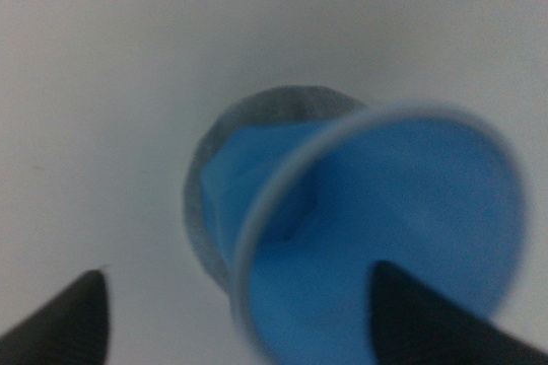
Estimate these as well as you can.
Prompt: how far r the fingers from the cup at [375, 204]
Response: 0.094 meters.

